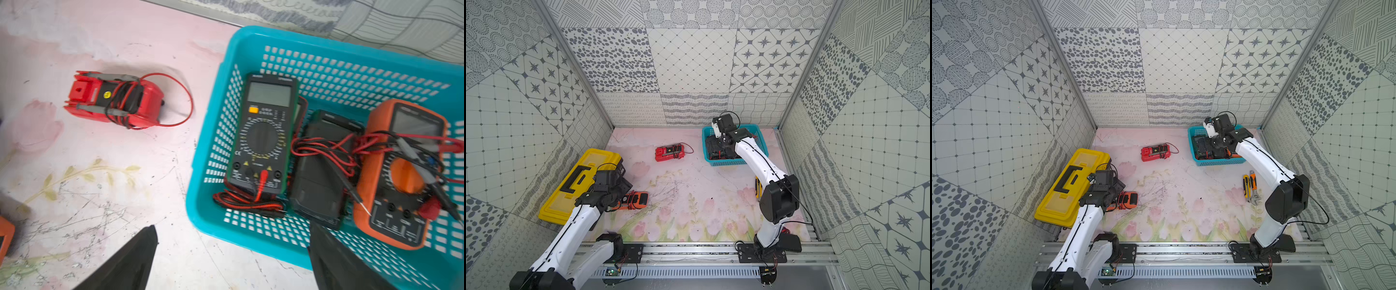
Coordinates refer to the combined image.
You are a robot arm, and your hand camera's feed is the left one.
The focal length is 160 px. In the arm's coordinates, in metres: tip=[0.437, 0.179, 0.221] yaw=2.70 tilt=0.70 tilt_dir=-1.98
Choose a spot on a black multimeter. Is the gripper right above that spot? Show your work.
Black multimeter: at (321, 176)
Where the gripper would land: (232, 206)
Offset right in the picture ≈ 0.122 m
Offset up in the picture ≈ 0.039 m
Picture right, in the arm's axes = (cos(yaw), sin(yaw)) = (cos(2.70), sin(2.70)) = (-0.904, 0.427)
Picture up, in the arm's axes = (-sin(yaw), cos(yaw)) = (-0.427, -0.904)
Move = offset right × picture right + offset up × picture up = 0.122 × (-0.904, 0.427) + 0.039 × (-0.427, -0.904) = (-0.127, 0.017) m
New position = tip + move = (0.437, 0.179) + (-0.127, 0.017) = (0.310, 0.196) m
Distance to move = √((-0.127)² + 0.017²) = 0.128 m
Lined up (within 0.02 m)? 0.128 ≥ 0.02, so no
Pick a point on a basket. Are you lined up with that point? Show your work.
Basket: at (198, 213)
Where the gripper would land: (232, 206)
Offset right in the picture ≈ -0.039 m
Offset up in the picture ≈ -0.004 m
Picture right, in the arm's axes = (cos(yaw), sin(yaw)) = (cos(2.70), sin(2.70)) = (-0.904, 0.427)
Picture up, in the arm's axes = (-sin(yaw), cos(yaw)) = (-0.427, -0.904)
Move = offset right × picture right + offset up × picture up = -0.039 × (-0.904, 0.427) + (-0.004) × (-0.427, -0.904) = (0.037, -0.013) m
New position = tip + move = (0.437, 0.179) + (0.037, -0.013) = (0.474, 0.166) m
Distance to move = √(0.037² + (-0.013)²) = 0.039 m
Lined up (within 0.02 m)? 0.039 ≥ 0.02, so no
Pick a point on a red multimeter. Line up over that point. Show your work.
Red multimeter: at (113, 100)
Where the gripper would land: (232, 206)
Offset right in the picture ≈ -0.197 m
Offset up in the picture ≈ 0.149 m
Picture right, in the arm's axes = (cos(yaw), sin(yaw)) = (cos(2.70), sin(2.70)) = (-0.904, 0.427)
Picture up, in the arm's axes = (-sin(yaw), cos(yaw)) = (-0.427, -0.904)
Move = offset right × picture right + offset up × picture up = -0.197 × (-0.904, 0.427) + 0.149 × (-0.427, -0.904) = (0.114, -0.219) m
New position = tip + move = (0.437, 0.179) + (0.114, -0.219) = (0.551, -0.040) m
Distance to move = √(0.114² + (-0.219)²) = 0.247 m
Lined up before the move (within 0.02 m)? 0.247 ≥ 0.02, so no
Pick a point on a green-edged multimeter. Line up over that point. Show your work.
Green-edged multimeter: at (263, 135)
Where the gripper would land: (232, 206)
Offset right in the picture ≈ 0.045 m
Offset up in the picture ≈ 0.090 m
Picture right, in the arm's axes = (cos(yaw), sin(yaw)) = (cos(2.70), sin(2.70)) = (-0.904, 0.427)
Picture up, in the arm's axes = (-sin(yaw), cos(yaw)) = (-0.427, -0.904)
Move = offset right × picture right + offset up × picture up = 0.045 × (-0.904, 0.427) + 0.090 × (-0.427, -0.904) = (-0.079, -0.062) m
New position = tip + move = (0.437, 0.179) + (-0.079, -0.062) = (0.358, 0.117) m
Distance to move = √((-0.079)² + (-0.062)²) = 0.100 m
Lined up before the move (within 0.02 m)? 0.100 ≥ 0.02, so no
